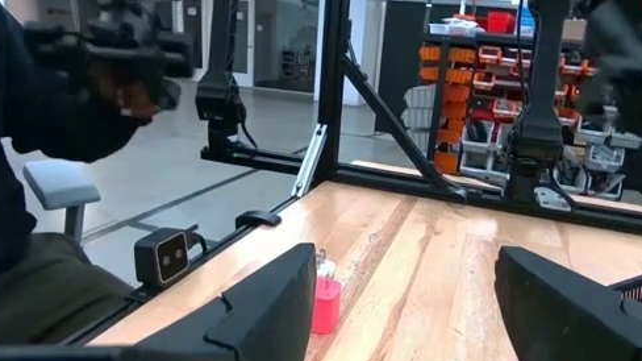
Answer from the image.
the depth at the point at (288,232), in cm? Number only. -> 59.4
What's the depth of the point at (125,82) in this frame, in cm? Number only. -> 48.4
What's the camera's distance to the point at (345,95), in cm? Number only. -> 85.2
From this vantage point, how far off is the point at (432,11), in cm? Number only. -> 360.4
